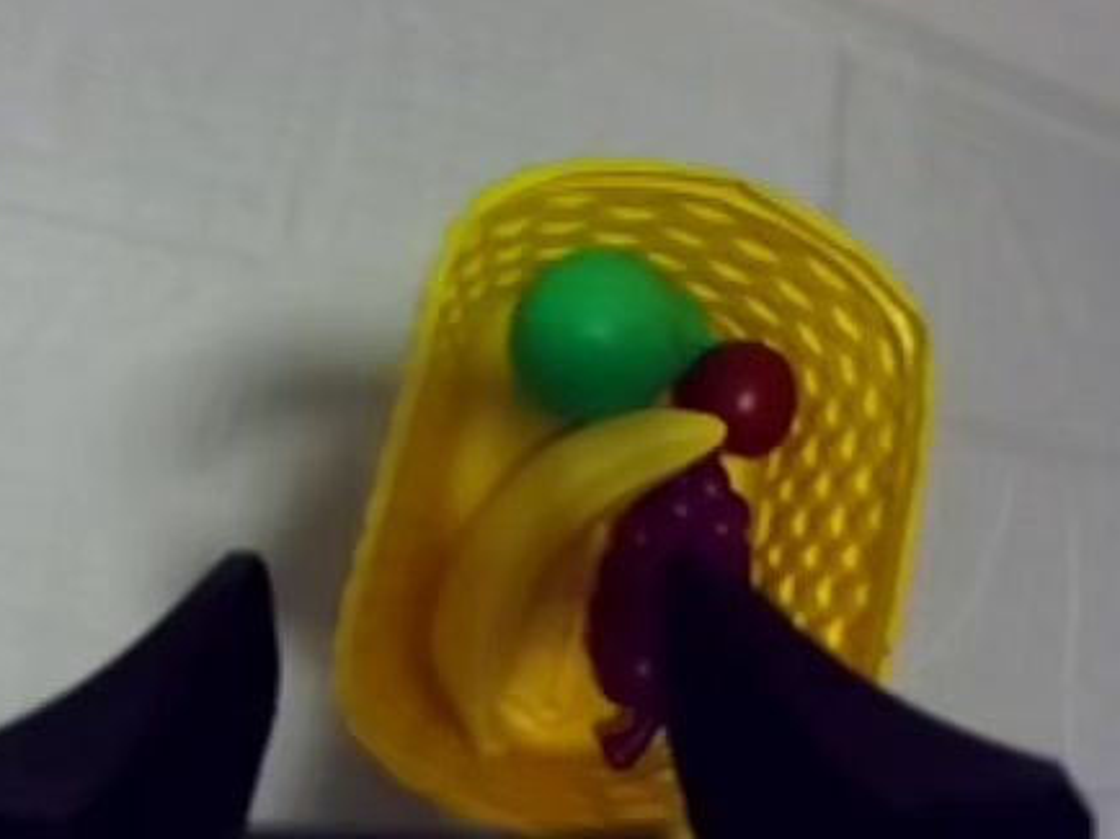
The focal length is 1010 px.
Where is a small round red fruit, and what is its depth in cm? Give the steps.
Pixel: (741, 393)
Edges: (702, 356), (788, 434)
Size in pixels = √((788 - 702)² + (434 - 356)²) = 116 px
Actual size ≈ 4.4 cm
Depth = focal length · actual size / size in pixels = 1010 · 4.4 / 116 = 38.3 cm
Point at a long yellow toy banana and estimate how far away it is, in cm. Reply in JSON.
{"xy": [548, 527], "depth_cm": 34.4}
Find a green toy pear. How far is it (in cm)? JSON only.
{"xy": [602, 334], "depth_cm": 34.8}
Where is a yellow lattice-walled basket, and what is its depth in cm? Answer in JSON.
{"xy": [873, 360], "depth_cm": 34.5}
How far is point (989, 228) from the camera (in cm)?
45.0
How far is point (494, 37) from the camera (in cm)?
42.5
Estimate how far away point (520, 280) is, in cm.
36.2
